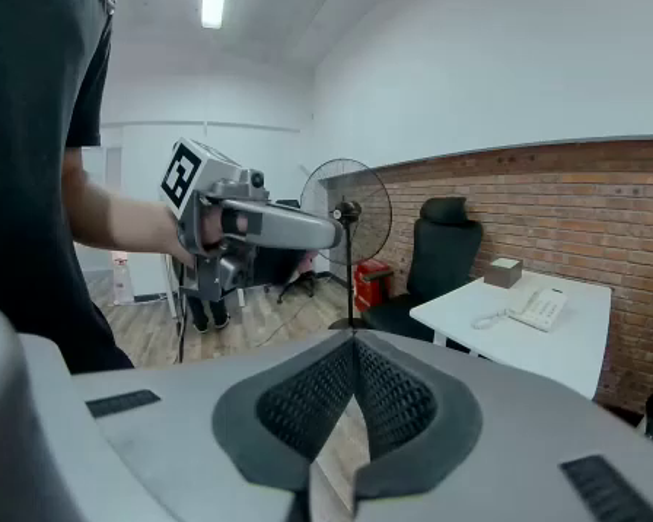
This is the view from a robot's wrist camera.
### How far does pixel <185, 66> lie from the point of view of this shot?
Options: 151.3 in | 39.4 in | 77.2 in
77.2 in

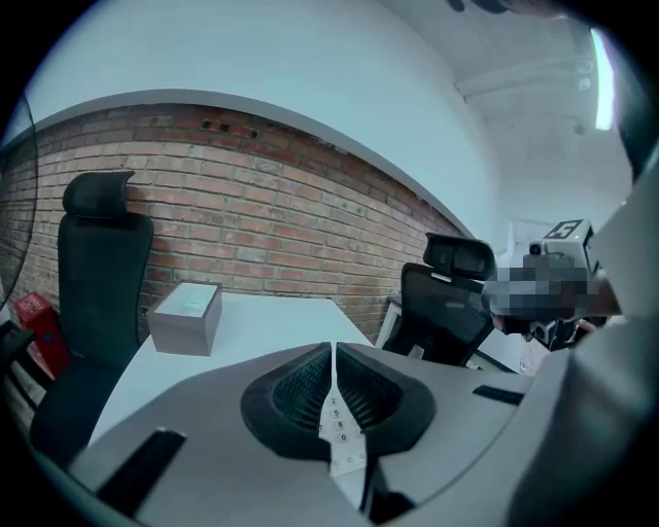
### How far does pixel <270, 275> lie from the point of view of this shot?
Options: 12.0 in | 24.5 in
24.5 in

